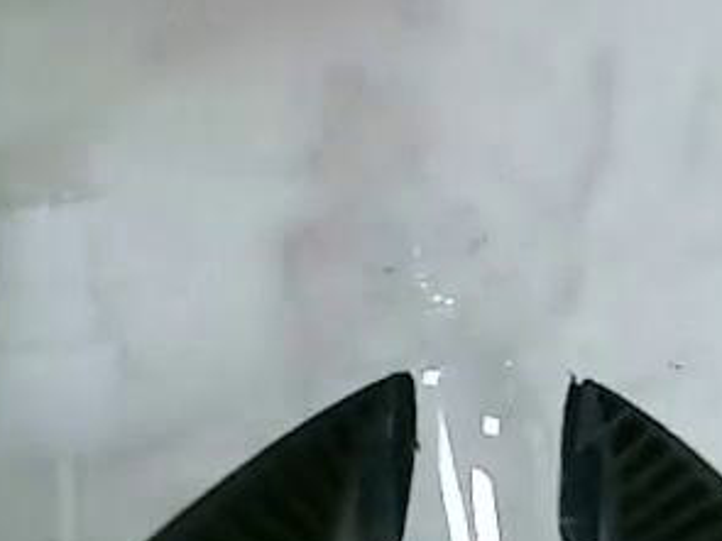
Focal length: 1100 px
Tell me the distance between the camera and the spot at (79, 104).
approx. 193 millimeters
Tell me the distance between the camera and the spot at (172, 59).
approx. 190 millimeters
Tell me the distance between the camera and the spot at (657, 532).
approx. 112 millimeters
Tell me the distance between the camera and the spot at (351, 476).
approx. 119 millimeters
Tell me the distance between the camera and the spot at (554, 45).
approx. 181 millimeters
